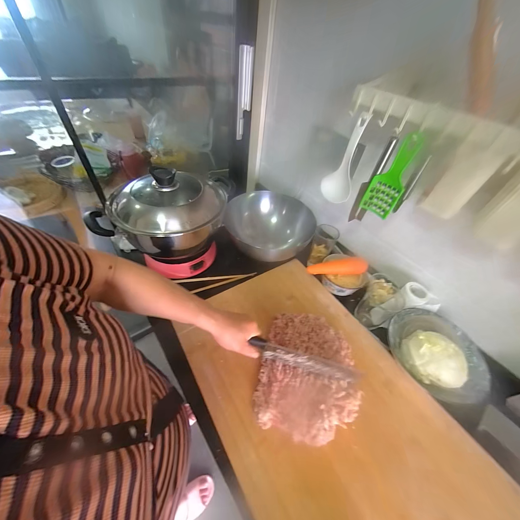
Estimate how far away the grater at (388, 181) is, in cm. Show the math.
Edges: (416, 131), (375, 214)
Physical span: about 18.7 cm
Apparent span = sqrt((416 - 375)^2 + (214 - 131)^2) = 93 px
Focal length: about 220 px
Distance = focal length * physical span / apparent span = 220 * 18.7 / 93 = 44.2 cm
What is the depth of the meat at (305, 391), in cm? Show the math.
Edges: (307, 314), (307, 445)
Physical span: about 27.0 cm
Apparent span = 445 - 314 = 131 px
Distance = focal length * physical span / apparent span = 220 * 27.0 / 131 = 45.3 cm
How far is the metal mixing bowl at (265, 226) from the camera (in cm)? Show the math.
Edges: (223, 224), (317, 224)
Physical span: about 28.3 cm
Apparent span = 317 - 223 = 94 px
Distance = focal length * physical span / apparent span = 220 * 28.3 / 94 = 66.2 cm
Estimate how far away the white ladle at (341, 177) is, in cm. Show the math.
Edges: (361, 112), (336, 203)
Physical span: about 21.1 cm
Apparent span = sqrt((361 - 336)^2 + (203 - 112)^2) = 94 px
Distance = focal length * physical span / apparent span = 220 * 21.1 / 94 = 49.4 cm
